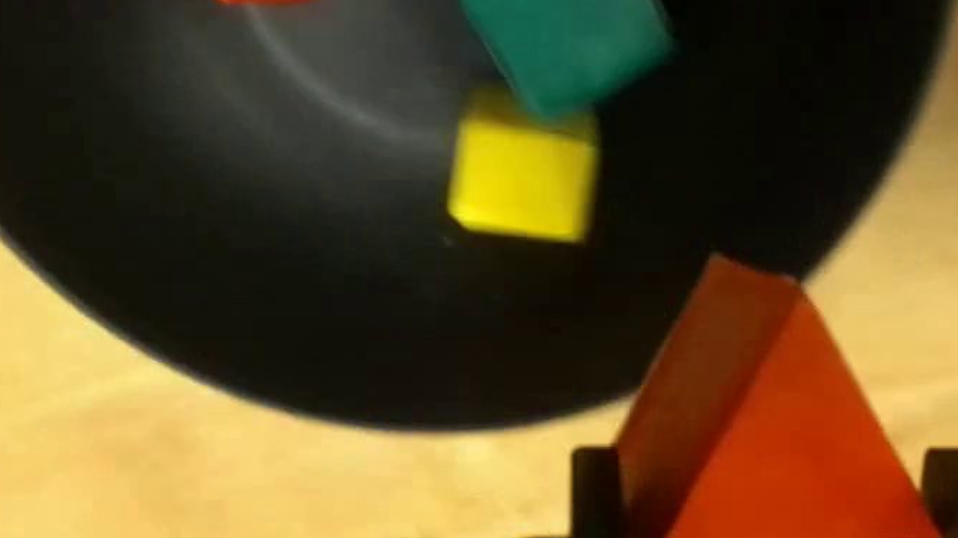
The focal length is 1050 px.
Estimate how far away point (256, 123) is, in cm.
23.6
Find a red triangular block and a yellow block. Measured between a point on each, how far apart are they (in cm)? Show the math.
Red triangular block: pixel (763, 474), depth ≈ 15.0 cm
Yellow block: pixel (521, 181), depth ≈ 21.9 cm
Difference across the image ≈ 7.0 cm
Depth difference = 21.9 − 15.0 = 6.9 cm
Total distance = √(difference across the image² + depth difference²) = √(7.0² + 6.9²) = 9.8 cm
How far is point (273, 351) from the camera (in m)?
0.221
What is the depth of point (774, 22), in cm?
20.7
